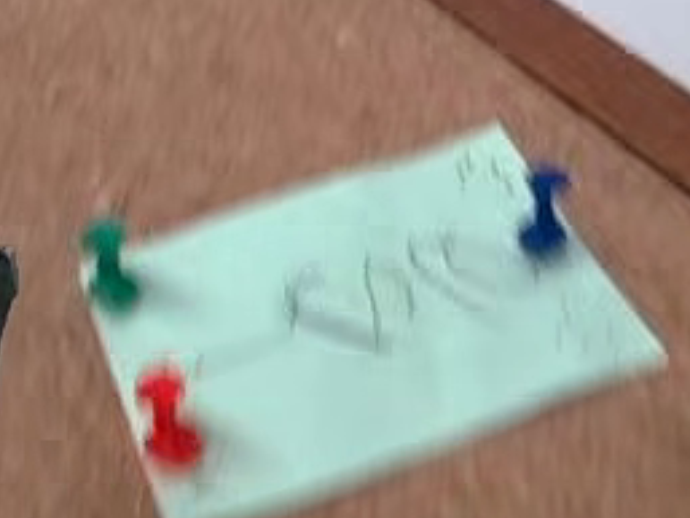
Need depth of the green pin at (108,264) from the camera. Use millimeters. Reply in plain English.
The z-distance from the camera to the green pin at (108,264) is 163 millimeters.
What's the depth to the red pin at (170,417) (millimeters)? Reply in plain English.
The z-distance from the camera to the red pin at (170,417) is 145 millimeters.
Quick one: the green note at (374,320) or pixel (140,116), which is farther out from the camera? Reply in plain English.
Checking pixel (140,116) against the green note at (374,320), the farther from the camera turns out to be pixel (140,116).
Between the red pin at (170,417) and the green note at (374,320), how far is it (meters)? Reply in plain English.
The green note at (374,320) and the red pin at (170,417) sit about 0.037 meters from each other.
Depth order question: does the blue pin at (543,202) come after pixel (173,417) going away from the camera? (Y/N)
Y
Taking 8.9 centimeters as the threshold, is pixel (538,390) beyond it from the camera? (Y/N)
Y
